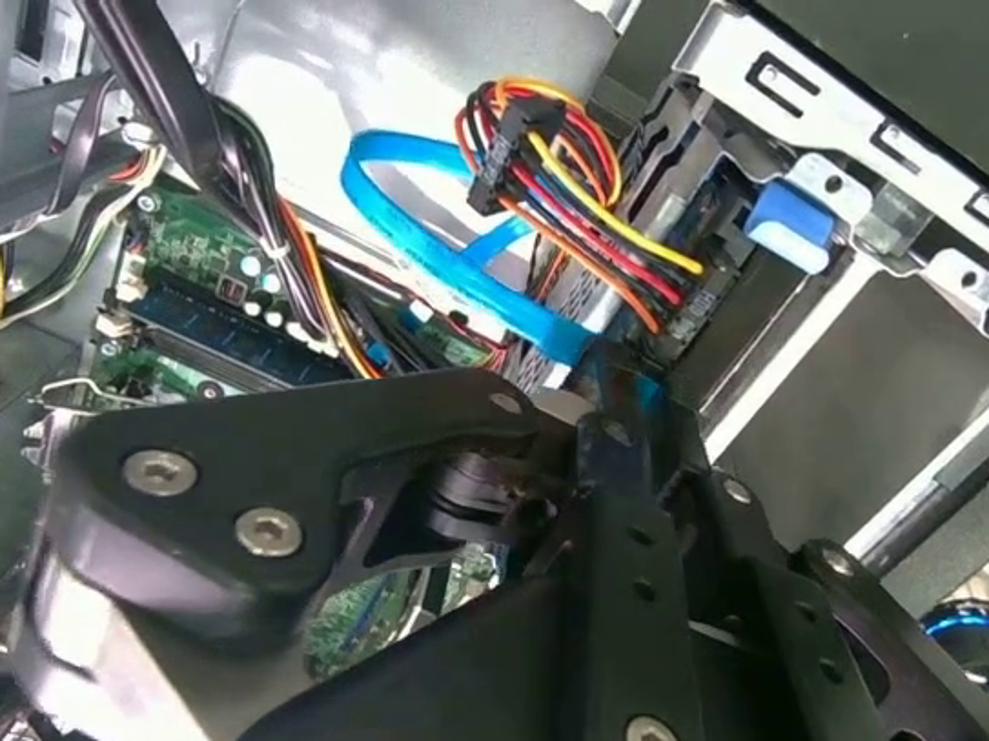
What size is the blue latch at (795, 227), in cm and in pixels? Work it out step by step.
Physical size ≈ 1.7 cm
Opposite edges: (757, 204), (829, 247)
Size in pixels = sqrt((829 - 757)^2 + (247 - 204)^2) = 84 px
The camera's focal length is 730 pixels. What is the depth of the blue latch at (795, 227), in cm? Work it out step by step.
Depth = focal length * physical size / size in pixels = 730 * 1.7 / 84 = 14.8 cm
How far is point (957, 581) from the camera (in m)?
0.17
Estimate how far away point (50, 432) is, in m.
0.30
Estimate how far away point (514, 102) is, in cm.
13.6
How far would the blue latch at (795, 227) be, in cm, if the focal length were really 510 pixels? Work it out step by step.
Depth = focal length * physical size / size in pixels = 510 * 1.7 / 84 = 10.3 cm
